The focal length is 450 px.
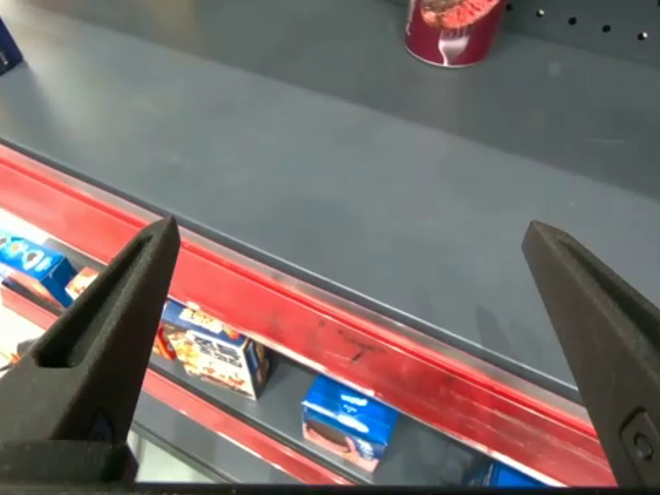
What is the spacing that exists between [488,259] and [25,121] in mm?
308

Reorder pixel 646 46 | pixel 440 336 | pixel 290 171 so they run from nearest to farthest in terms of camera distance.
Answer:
pixel 440 336 < pixel 290 171 < pixel 646 46

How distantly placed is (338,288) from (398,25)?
0.284m

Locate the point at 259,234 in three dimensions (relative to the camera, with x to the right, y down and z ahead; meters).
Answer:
(-0.038, -0.007, 0.241)

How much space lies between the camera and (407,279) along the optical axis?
22.5 cm

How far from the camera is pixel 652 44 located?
38.6 cm

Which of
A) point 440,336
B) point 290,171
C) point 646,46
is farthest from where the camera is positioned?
point 646,46

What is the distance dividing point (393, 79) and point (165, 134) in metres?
0.173

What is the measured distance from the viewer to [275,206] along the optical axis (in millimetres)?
253

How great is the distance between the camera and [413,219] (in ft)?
0.825

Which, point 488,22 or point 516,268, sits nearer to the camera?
point 516,268

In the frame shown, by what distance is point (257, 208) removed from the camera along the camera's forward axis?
0.831ft

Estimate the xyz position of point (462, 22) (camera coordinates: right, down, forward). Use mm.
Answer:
(102, -173, 346)

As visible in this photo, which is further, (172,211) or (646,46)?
(646,46)

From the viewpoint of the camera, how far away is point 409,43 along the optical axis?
0.381m

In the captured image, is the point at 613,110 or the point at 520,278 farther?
the point at 613,110

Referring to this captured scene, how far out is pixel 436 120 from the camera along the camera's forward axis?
0.311 m

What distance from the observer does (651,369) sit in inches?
3.06

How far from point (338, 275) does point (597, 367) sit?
0.467ft

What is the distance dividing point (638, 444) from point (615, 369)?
0.013 meters

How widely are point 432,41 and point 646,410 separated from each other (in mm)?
346

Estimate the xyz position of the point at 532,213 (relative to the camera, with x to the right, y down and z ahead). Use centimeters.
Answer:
(11.5, -1.9, 25.6)

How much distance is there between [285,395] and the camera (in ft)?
1.924
